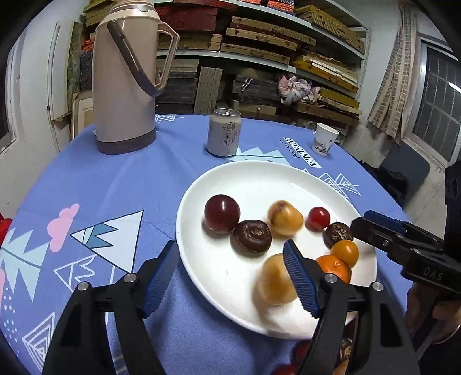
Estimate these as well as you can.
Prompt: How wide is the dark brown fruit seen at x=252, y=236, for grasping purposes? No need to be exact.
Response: 4 cm

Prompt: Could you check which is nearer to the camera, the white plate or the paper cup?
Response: the white plate

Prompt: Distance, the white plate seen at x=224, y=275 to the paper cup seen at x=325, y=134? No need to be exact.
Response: 46 cm

